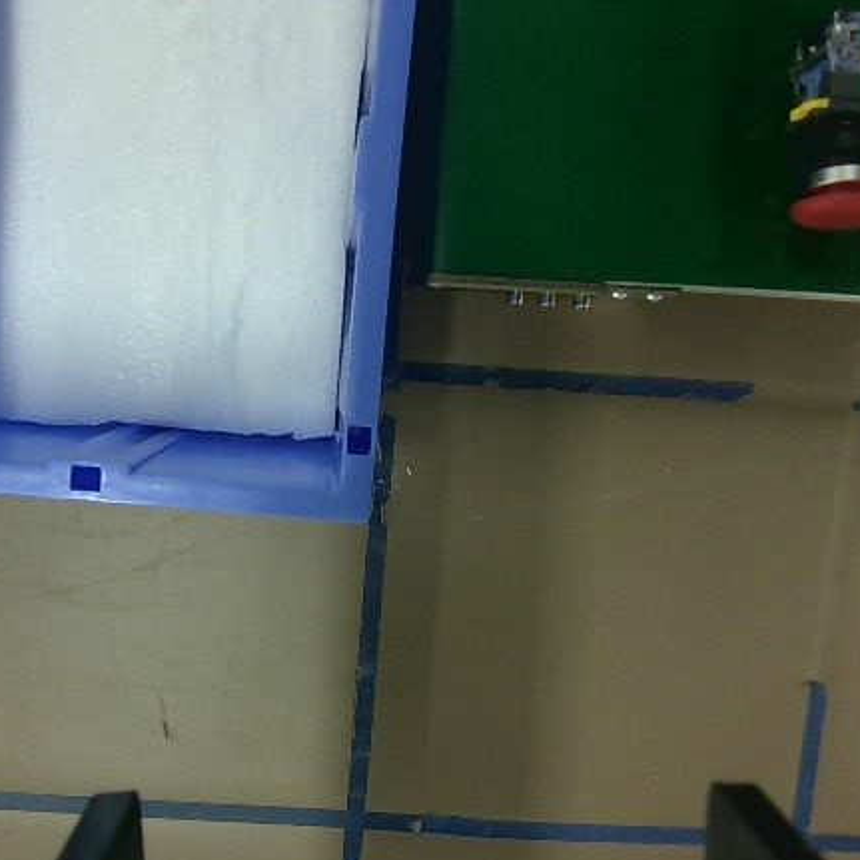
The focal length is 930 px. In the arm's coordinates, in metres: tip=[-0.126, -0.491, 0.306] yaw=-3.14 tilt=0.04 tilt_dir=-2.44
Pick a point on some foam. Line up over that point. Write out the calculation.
Foam: at (164, 190)
Going straight down, the gripper lands at: (354, 539)
Error right in the image: about -0.083 m
Error up in the image: about 0.167 m
Image right, in the arm's axes = (cos(yaw), sin(yaw)) = (cos(-3.14), sin(-3.14)) = (-1.000, -0.002)
Image up, in the arm's axes = (-sin(yaw), cos(yaw)) = (0.002, -1.000)
Move = error right * image right + error up * image up = -0.083 * (-1.000, -0.002) + 0.167 * (0.002, -1.000) = (0.083, -0.167) m
Target = tip + move = (-0.126, -0.491) + (0.083, -0.167) = (-0.043, -0.658) m
Distance to move = sqrt(0.083^2 + (-0.167)^2) = 0.186 m
Lined up before the move (within 0.02 m)? 0.186 >= 0.02, so no
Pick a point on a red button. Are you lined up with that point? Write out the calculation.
Red button: at (843, 206)
Going straight down, the gripper lands at: (354, 539)
Error right in the image: about 0.194 m
Error up in the image: about 0.144 m
Image right, in the arm's axes = (cos(yaw), sin(yaw)) = (cos(-3.14), sin(-3.14)) = (-1.000, -0.002)
Image up, in the arm's axes = (-sin(yaw), cos(yaw)) = (0.002, -1.000)
Move = error right * image right + error up * image up = 0.194 * (-1.000, -0.002) + 0.144 * (0.002, -1.000) = (-0.194, -0.144) m
Target = tip + move = (-0.126, -0.491) + (-0.194, -0.144) = (-0.320, -0.635) m
Distance to move = sqrt((-0.194)^2 + (-0.144)^2) = 0.242 m
Lined up (within 0.02 m)? 0.242 >= 0.02, so no
